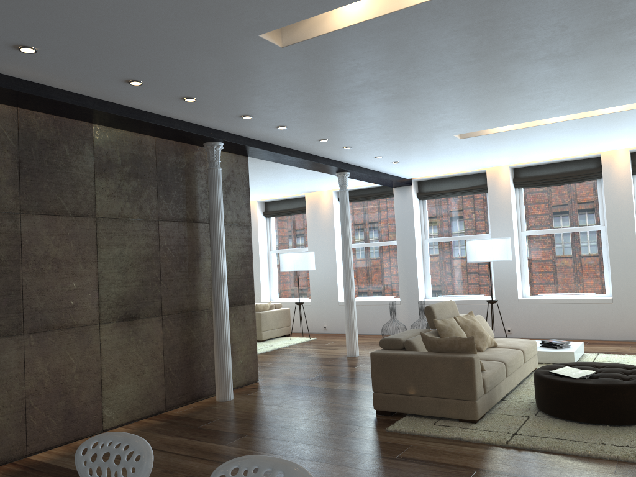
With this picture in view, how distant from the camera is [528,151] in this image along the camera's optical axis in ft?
27.3

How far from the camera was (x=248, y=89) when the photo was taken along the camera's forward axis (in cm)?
477

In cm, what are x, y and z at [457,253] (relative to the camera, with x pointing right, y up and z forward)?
(265, -28, 1048)

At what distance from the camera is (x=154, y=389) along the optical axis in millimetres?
5645

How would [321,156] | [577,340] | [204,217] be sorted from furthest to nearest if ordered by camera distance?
[577,340], [321,156], [204,217]

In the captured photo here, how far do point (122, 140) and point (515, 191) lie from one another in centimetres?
705

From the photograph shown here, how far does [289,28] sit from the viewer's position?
389 centimetres

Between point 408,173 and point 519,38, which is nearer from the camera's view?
point 519,38

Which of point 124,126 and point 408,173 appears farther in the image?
point 408,173

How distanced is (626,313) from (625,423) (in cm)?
488

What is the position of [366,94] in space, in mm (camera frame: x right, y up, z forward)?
(451, 1334, 5090)

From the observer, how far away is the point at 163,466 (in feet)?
13.5

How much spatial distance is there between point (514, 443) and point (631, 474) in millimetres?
820

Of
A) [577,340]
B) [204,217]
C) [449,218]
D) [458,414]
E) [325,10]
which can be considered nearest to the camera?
[325,10]

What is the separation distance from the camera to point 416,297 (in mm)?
10562

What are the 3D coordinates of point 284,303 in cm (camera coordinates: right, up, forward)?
(-74, -144, 1224)

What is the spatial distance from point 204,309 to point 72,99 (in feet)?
8.92

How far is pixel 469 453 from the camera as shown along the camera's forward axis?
4061mm

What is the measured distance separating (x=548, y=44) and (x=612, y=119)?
3.05 metres

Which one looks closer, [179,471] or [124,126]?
[179,471]

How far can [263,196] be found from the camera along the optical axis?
1191cm

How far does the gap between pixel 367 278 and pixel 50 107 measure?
25.8 feet

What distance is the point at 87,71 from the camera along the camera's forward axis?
4161 mm
